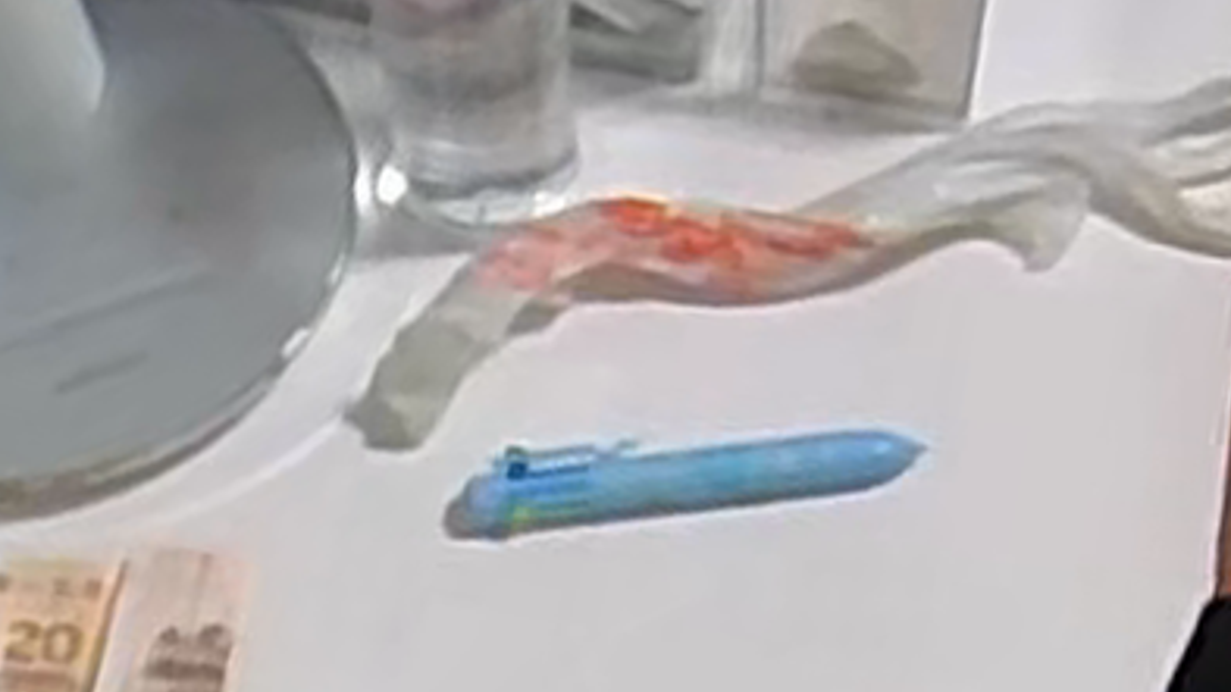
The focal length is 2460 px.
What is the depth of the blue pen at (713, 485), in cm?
75.8
